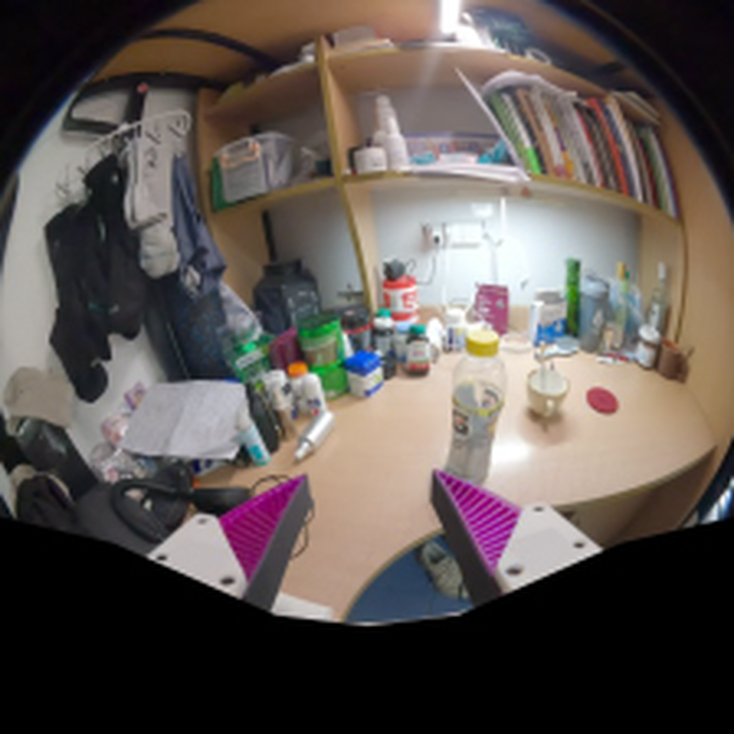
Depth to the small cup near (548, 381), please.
around 50.6 centimetres

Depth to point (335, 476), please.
around 45.2 centimetres

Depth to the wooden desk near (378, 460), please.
around 47.5 centimetres

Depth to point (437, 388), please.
around 63.8 centimetres

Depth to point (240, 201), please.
around 59.7 centimetres

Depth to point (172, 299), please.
around 54.2 centimetres

